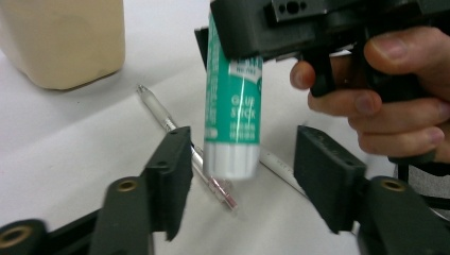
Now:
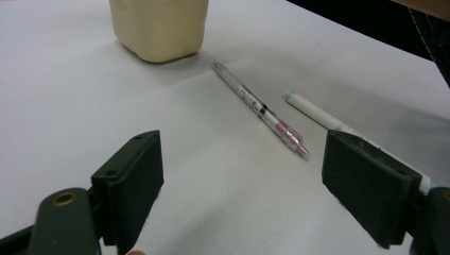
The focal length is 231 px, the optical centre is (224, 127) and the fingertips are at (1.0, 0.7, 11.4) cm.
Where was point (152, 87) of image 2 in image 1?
[52, 127]
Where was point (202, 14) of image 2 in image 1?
[117, 27]
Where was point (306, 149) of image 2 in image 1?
[234, 201]
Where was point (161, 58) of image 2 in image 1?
[67, 85]
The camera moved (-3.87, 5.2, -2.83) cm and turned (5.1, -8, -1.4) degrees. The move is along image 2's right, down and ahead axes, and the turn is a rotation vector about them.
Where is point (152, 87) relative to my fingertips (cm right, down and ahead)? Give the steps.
In image 1: (52, 127)
Lens distortion: small
With the camera's turn undone = (52, 127) rotated by (-5.1, 8, 1.4) degrees = (97, 143)
Disparity in y = 143 - 87 = 56 px
Pixels from centre = 143 - 127 = 16 px
Depth = (focal length * move down - pixels from centre * move ahead) / disparity = (231 * 5.2 - 16 * (-2.83)) / 56 = (1201.2 - (-45.28)) / 56 = 1246.48 / 56 = 22.3 cm
Right of the camera = (x - centre x) * depth / focal length = (152 - 224) * 22.3 / 231 = -7.0 cm
Down from the camera = (y - centre y) * depth / focal length = (87 - 127) * 22.3 / 231 = -3.9 cm
From the fingertips = (right, down, depth) - fingertips = (-7.0, -3.9, 22.3) - (1.0, 0.7, 11.4) = (-8.0, -4.6, 10.9) cm
Would the fingertips close on that exact spot? no
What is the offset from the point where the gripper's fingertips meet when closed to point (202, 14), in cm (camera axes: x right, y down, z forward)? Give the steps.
In image 1: (117, 27)
Lens distortion: small
With the camera's turn undone = (117, 27) rotated by (-5.1, 8, 1.4) degrees = (159, 53)
Disparity in x = 159 - 202 = -43 px
Pixels from centre = 159 - 224 = -65 px
Depth = (focal length * move right - pixels from centre * move ahead) / disparity = (231 * (-3.87) - (-65) * (-2.83)) / (-43) = (-893.97 - 183.95) / (-43) = -1077.92 / (-43) = 25.1 cm
Right of the camera ~ -2.5 cm
Down from the camera ~ -12.4 cm
From the fingertips = (right, down, depth) - fingertips = (-2.5, -12.4, 25.1) - (1.0, 0.7, 11.4) = (-3.5, -13.1, 13.7) cm
Would the fingertips close on that exact spot? no
